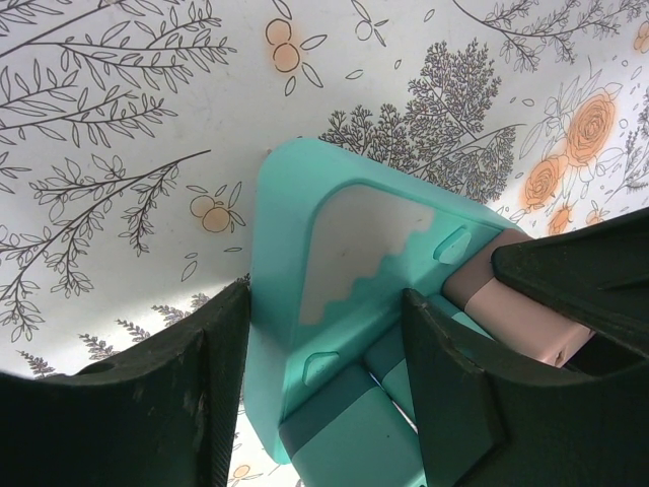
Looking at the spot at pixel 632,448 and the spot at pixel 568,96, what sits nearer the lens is the spot at pixel 632,448.
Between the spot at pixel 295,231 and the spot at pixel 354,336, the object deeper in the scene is the spot at pixel 354,336.
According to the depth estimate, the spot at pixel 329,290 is 0.124 m from the camera.
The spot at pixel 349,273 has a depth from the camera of 0.125 m.
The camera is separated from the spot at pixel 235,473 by 0.204 m.
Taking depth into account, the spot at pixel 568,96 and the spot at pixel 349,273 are 0.167 m apart.
